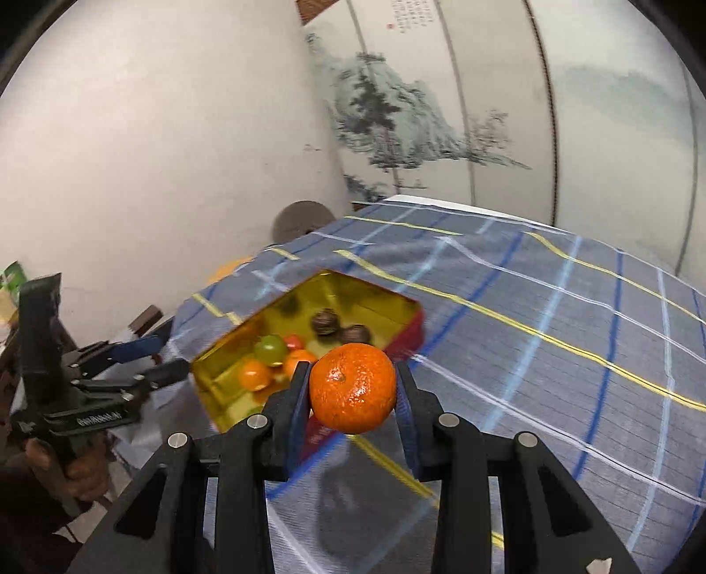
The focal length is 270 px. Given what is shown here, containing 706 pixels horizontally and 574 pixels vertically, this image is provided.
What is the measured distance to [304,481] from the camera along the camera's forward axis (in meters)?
0.197

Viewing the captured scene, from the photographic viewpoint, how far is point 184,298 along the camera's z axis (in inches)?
61.48

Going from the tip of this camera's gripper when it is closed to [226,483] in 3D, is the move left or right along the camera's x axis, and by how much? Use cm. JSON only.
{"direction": "left", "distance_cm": 3.1}

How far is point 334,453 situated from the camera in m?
0.215

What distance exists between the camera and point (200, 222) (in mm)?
1451

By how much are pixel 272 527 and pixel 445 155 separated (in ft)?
4.514

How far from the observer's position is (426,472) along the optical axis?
60 mm

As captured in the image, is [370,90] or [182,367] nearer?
[182,367]

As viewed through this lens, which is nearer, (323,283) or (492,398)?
(492,398)

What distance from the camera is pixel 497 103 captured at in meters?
0.682

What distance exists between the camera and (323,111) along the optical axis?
153.7 cm

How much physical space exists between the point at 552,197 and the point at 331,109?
4.780 ft

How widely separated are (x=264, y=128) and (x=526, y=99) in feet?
4.833

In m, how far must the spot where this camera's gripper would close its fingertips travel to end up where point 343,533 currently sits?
0.146

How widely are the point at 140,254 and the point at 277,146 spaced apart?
1.111 metres

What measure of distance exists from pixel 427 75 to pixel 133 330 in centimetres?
164.7

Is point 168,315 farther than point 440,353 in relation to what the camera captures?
Yes

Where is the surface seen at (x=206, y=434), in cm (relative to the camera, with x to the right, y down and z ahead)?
(-16.7, 15.5, 25.2)

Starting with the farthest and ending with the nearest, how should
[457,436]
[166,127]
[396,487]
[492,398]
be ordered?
[166,127] → [492,398] → [396,487] → [457,436]

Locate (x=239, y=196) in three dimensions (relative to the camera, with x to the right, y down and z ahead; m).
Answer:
(-0.708, -0.650, 1.526)

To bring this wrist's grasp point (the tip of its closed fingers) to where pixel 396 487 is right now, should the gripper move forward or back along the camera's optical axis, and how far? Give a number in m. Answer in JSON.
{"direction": "forward", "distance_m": 0.048}

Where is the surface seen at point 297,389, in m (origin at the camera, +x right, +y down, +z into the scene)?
(-0.020, 0.033, 0.094)

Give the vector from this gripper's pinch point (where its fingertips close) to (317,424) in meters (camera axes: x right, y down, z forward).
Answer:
(-0.030, 0.066, 0.077)

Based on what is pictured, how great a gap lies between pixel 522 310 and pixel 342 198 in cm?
179.9

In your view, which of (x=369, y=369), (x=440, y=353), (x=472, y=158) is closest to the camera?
(x=369, y=369)

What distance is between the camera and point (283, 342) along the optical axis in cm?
29.1

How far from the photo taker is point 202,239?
1.497m
